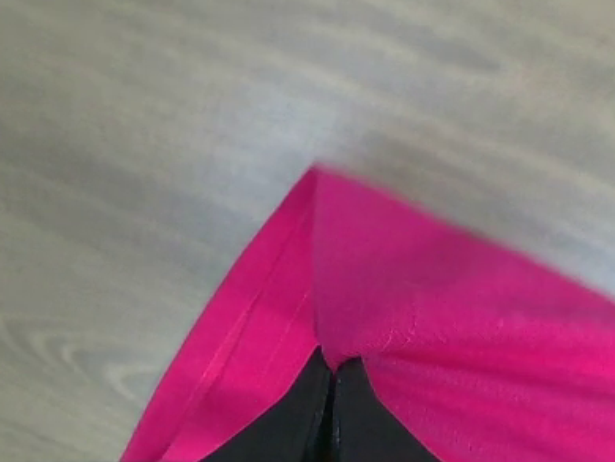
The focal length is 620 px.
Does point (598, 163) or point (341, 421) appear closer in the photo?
point (341, 421)

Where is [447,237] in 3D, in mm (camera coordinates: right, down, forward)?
(53, 3, 229)

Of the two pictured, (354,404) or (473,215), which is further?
(473,215)

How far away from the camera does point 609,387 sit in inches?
8.83

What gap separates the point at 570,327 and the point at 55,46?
0.217m

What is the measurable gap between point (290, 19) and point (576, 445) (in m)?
0.194

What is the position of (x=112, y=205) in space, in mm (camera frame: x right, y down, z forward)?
(-73, -9, 241)

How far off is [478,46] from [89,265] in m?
0.167

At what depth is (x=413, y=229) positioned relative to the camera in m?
0.230

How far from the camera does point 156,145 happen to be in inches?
9.36

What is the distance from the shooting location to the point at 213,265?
0.239 metres

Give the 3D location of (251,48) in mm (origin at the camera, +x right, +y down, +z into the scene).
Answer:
(-20, -66, 232)

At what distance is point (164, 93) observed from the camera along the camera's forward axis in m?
0.236

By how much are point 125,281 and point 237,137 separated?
7.0cm

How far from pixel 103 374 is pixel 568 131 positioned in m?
0.201

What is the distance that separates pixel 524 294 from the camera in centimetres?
22.6

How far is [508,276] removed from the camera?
0.227 meters

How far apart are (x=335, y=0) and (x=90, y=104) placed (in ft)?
0.319

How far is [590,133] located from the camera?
0.223m

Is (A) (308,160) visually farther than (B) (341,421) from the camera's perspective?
Yes

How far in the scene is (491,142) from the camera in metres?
0.226
